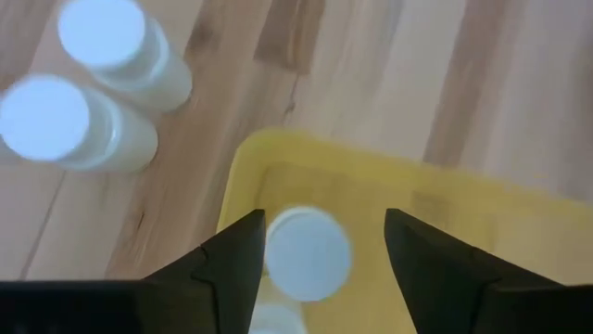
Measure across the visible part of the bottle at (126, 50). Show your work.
Actual size ≈ 3.8 cm
Opposite edges: (98, 81), (155, 20)
Size in pixels = √((155 - 98)² + (81 - 20)²) = 83 px
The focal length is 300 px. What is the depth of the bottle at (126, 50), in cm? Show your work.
Distance from the camera = focal length · actual size / size in pixels = 300 · 3.8 / 83 = 13.7 cm
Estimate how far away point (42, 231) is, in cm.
18.6
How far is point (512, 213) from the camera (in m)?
0.211
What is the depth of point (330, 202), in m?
0.202
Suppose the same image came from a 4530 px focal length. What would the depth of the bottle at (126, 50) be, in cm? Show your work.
Distance from the camera = focal length · actual size / size in pixels = 4530 · 3.8 / 83 = 207.4 cm
